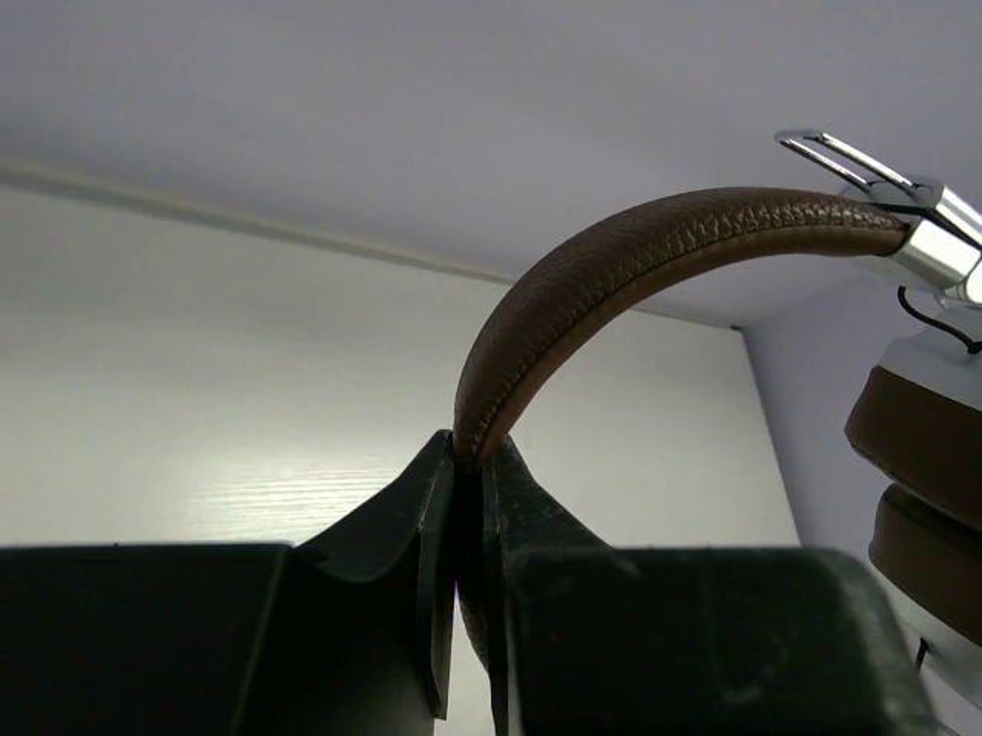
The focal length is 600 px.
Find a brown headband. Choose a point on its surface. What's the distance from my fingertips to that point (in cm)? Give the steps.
Where the fingertips would meet: pixel (471, 442), depth ≈ 14.9 cm
Brown headband: pixel (666, 241), depth ≈ 11.0 cm
Ahead = object depth - fingertip depth = 11.0 - 14.9 = -3.9 cm
Right of the fingertips ≈ 3.7 cm
Down from the fingertips ≈ -4.1 cm
Distance = sqrt(ahead^2 + right^2 + down^2) = sqrt((-3.9)^2 + 3.7^2 + (-4.1)^2) = 6.8 cm
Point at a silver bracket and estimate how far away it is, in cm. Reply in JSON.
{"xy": [939, 259], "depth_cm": 12.3}
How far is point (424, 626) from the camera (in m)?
0.074
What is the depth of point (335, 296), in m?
0.577
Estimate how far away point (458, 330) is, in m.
0.642
